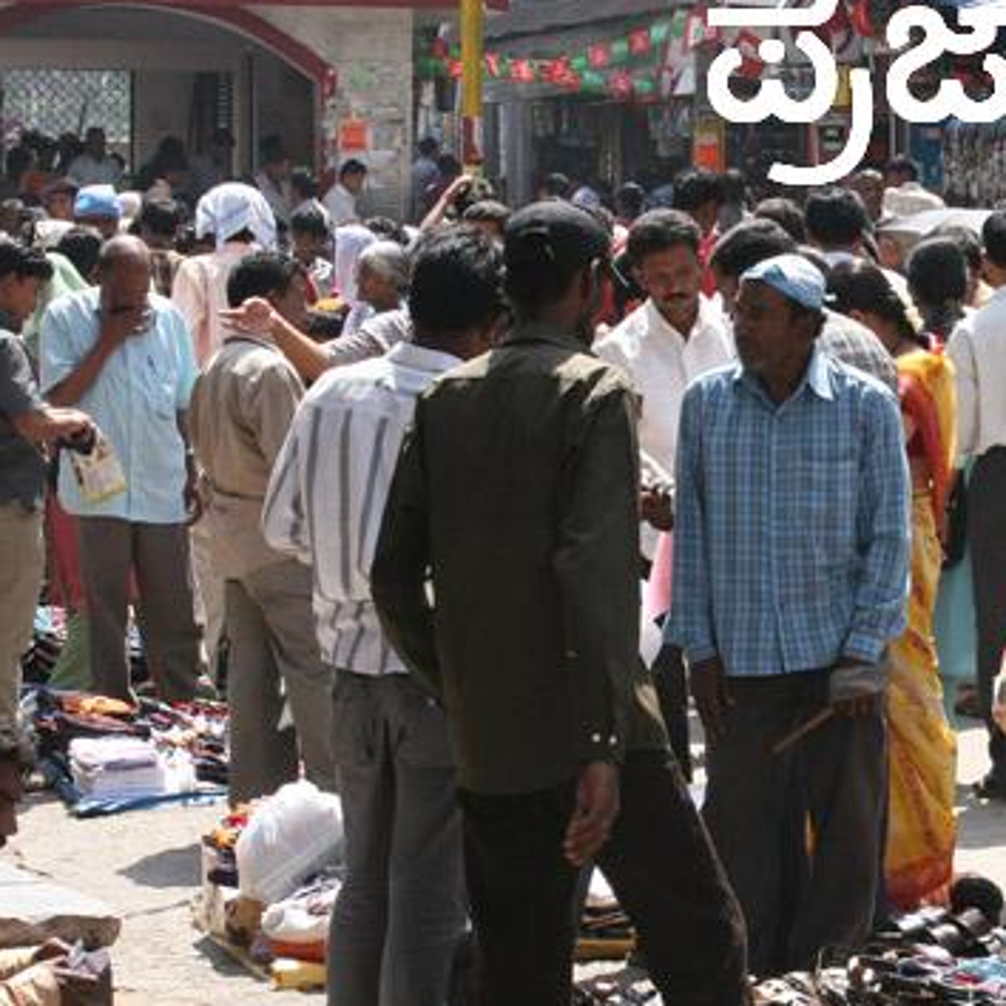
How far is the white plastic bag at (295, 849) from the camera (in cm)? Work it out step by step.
Edge pixels: (287, 784), (287, 896)
Physical size ≈ 30.2 cm
Apparent size = 896 − 784 = 112 px
Focal length ≈ 3420 px
Distance from the camera = focal length × physical size ÷ apparent size = 3420 × 30.2 ÷ 112 = 922.2 cm
